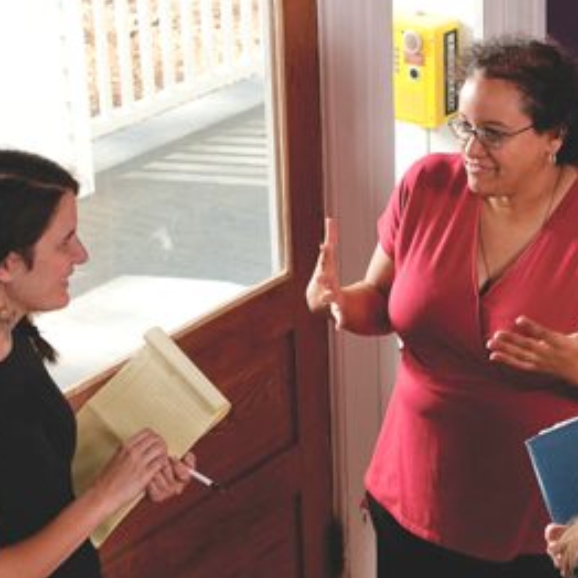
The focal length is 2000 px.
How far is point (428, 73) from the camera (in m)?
4.273
